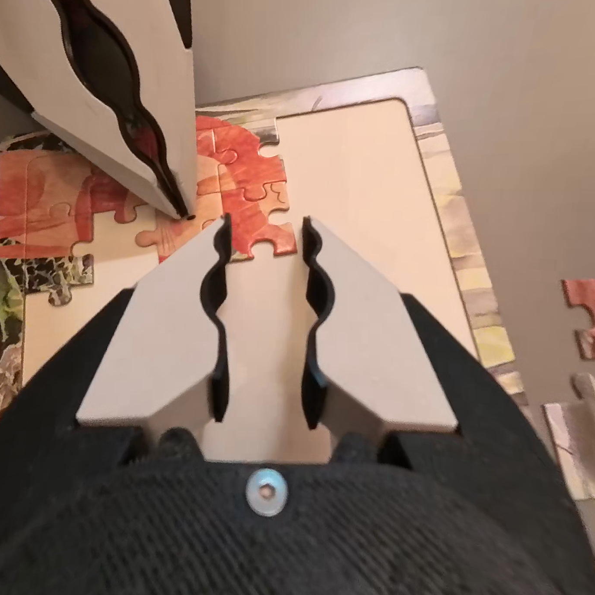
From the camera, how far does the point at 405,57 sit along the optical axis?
0.164 meters

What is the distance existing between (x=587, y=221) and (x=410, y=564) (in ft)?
0.543

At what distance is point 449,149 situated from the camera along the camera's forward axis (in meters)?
0.159

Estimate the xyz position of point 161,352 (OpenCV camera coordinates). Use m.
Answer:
(-0.030, 0.011, 0.076)

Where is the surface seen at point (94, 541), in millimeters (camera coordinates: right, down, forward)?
(-27, 31, 48)

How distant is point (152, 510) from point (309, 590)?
22mm

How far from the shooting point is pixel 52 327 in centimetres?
14.8

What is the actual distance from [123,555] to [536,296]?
0.162 m

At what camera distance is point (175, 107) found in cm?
11.8

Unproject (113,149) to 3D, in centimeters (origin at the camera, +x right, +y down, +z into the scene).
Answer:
(-6.8, -5.5, 11.6)

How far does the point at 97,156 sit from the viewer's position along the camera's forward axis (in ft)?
0.387

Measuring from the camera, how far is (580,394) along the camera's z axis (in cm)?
14.9

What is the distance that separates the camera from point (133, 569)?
46 mm

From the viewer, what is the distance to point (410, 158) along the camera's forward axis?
0.521 feet

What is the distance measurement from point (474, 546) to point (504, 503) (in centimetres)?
1.1

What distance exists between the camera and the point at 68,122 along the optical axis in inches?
4.18
